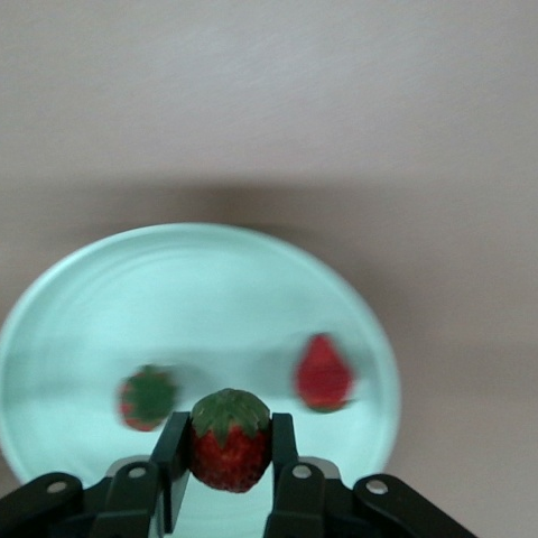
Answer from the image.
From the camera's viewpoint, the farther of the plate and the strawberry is the plate.
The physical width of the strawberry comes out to 2.6 centimeters.
